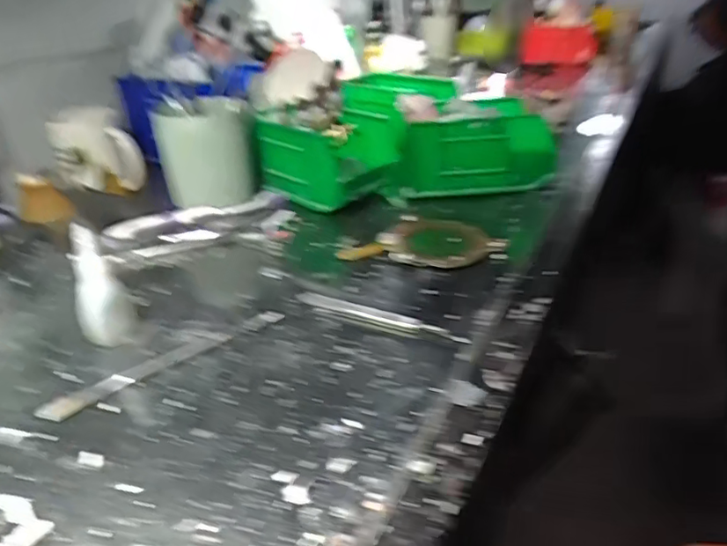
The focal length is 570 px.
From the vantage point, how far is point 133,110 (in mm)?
759

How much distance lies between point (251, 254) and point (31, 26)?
0.485 meters

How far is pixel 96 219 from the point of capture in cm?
57.1

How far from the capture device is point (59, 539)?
0.920 ft

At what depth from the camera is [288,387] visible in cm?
36.9

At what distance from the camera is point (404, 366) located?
38.1cm

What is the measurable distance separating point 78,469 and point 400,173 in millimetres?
418

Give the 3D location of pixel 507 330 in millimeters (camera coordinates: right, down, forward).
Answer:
(104, 42, 413)

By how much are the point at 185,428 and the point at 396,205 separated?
35.9cm

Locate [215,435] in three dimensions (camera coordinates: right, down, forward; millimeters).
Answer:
(-88, 96, 337)

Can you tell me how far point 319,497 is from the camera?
293 millimetres

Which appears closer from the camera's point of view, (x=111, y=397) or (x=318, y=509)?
(x=318, y=509)

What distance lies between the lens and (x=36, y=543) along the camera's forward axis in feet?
0.914

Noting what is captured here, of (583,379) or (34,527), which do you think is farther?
(583,379)

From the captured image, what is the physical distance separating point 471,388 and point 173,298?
0.852ft

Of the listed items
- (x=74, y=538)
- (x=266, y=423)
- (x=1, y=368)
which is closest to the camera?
(x=74, y=538)

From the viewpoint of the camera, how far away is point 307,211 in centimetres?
61.6

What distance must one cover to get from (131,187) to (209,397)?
40.6 cm

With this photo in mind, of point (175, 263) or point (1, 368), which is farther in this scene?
point (175, 263)

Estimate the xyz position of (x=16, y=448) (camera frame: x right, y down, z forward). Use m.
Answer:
(-0.202, 0.102, 0.332)

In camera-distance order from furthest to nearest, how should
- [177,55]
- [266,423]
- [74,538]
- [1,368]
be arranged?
[177,55] → [1,368] → [266,423] → [74,538]

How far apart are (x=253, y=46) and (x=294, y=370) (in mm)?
492

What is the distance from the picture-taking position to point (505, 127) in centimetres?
59.6
